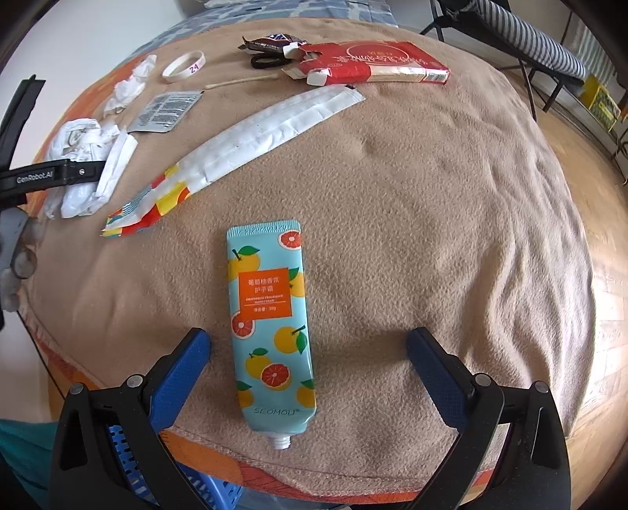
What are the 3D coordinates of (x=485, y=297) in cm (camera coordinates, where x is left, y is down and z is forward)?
(-9.6, 2.0, 10.5)

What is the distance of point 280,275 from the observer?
10.8cm

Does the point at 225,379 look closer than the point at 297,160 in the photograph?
Yes

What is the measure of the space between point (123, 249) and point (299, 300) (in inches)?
4.90

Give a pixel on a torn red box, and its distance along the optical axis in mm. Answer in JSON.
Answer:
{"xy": [373, 63], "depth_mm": 144}

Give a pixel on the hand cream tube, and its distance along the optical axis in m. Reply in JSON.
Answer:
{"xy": [271, 318], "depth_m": 0.101}

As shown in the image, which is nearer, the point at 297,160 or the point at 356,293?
the point at 356,293

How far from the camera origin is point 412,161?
0.446 feet

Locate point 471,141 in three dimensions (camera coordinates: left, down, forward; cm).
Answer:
(-13.0, -9.5, 14.4)

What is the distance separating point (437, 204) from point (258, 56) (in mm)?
228

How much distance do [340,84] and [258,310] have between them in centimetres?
17.1

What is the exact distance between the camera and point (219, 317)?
0.112 m

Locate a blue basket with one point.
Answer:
(130, 463)

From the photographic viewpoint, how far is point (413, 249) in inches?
4.60

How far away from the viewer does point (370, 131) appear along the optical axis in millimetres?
146

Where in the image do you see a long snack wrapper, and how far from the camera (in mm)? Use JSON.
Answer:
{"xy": [243, 141], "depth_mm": 133}

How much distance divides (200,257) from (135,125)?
0.186 meters

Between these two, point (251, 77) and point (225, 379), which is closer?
point (225, 379)

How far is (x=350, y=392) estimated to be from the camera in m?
0.100

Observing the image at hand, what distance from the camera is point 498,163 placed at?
13.8cm

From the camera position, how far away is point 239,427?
0.098 metres
